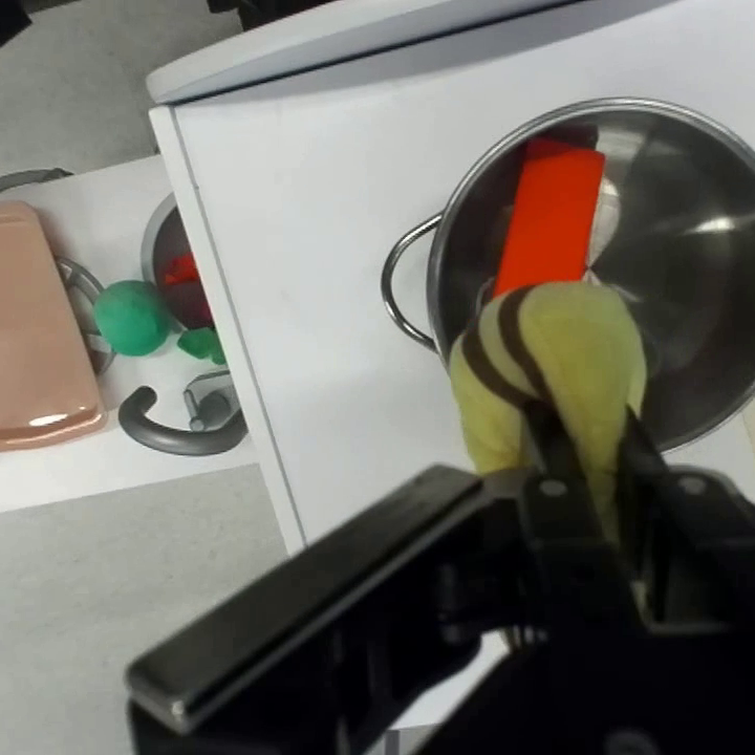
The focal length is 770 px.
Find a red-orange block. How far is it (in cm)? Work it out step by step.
Position in the image: (554, 214)
Opposite edges: (510, 215), (590, 234)
Size in the image = √((590 − 510)² + (234 − 215)²) = 82 px
Physical size ≈ 2.9 cm
Distance = focal length × physical size ÷ size in the image = 770 × 2.9 ÷ 82 = 27.2 cm
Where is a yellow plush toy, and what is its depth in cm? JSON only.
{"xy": [584, 335], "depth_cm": 17.0}
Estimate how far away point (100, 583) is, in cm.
140.4
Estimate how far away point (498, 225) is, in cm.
29.1
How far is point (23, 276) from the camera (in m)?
0.71
